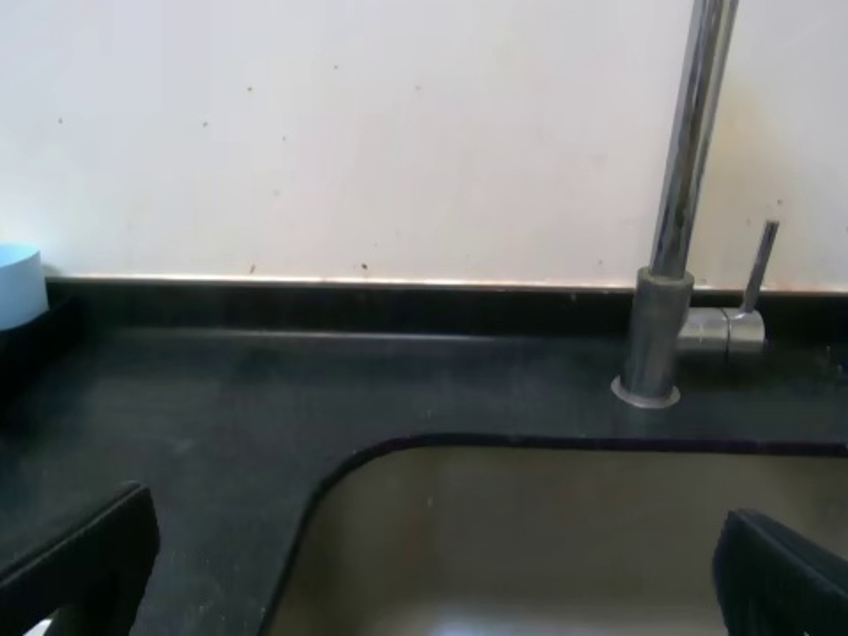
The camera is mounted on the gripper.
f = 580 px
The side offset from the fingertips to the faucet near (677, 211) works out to 5.9 in to the right.
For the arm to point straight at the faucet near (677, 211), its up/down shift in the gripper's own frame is 1.4 in down.
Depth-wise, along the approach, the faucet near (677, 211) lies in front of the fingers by 11.6 in.
